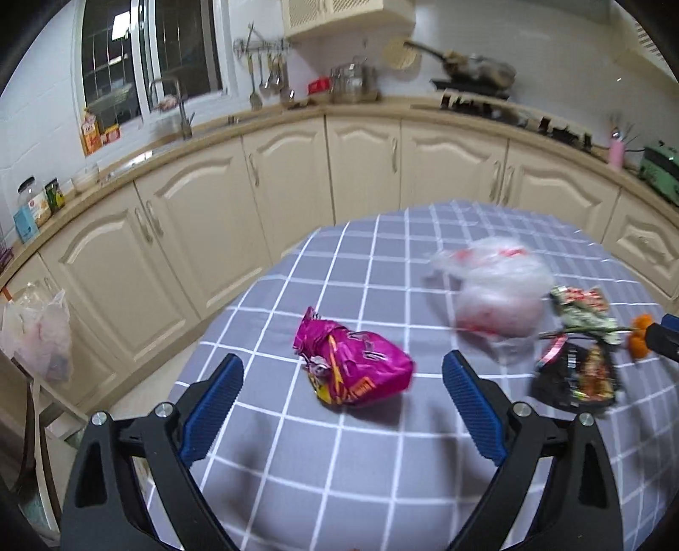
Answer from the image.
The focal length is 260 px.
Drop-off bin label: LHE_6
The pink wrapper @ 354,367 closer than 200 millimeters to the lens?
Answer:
yep
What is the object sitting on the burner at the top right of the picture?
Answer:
It is a frying pan or wok with a long handle.
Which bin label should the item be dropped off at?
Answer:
LHE_6
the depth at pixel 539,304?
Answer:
about 128 millimeters
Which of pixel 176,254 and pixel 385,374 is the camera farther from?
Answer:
pixel 176,254
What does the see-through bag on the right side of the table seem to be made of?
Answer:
Thin, clear plastic
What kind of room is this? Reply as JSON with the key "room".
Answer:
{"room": "kitchen"}
